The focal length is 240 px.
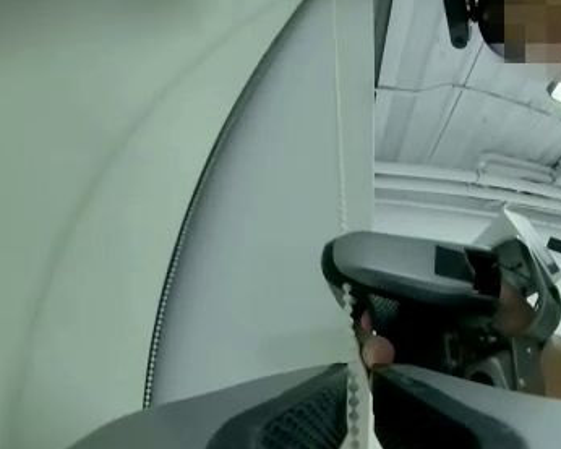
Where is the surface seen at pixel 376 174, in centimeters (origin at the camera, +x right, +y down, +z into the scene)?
(73.2, -40.8, 179.9)

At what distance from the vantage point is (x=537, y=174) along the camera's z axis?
136.3 cm

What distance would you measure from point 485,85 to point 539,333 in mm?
1868

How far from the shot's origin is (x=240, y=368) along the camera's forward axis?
0.233 meters

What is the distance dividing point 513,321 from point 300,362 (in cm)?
19.1

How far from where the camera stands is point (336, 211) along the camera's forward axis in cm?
29.2

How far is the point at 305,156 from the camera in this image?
13.50 inches

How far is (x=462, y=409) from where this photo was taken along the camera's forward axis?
0.046 meters

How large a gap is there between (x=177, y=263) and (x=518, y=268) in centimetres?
34.4

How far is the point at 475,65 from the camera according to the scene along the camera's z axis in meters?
1.079

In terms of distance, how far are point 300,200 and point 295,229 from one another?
0.041 metres

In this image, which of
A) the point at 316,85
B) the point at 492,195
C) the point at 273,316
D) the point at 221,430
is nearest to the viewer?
the point at 221,430

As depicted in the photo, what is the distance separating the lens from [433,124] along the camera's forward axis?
5.069 ft

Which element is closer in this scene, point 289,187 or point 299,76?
point 289,187

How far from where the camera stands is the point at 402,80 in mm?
1341

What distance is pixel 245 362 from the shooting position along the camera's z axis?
0.236 metres

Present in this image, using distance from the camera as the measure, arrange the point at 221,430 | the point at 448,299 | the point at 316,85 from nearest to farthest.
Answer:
the point at 221,430 → the point at 448,299 → the point at 316,85

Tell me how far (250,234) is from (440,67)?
166.7 cm

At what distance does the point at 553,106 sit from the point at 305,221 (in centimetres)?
219.1

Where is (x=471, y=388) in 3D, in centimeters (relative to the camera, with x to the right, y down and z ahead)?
(6.1, 5.7, 5.5)

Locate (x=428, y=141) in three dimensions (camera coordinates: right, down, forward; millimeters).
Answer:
(1154, -710, 1696)

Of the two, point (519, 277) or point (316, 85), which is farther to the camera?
point (316, 85)

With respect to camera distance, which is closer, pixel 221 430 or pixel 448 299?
pixel 221 430
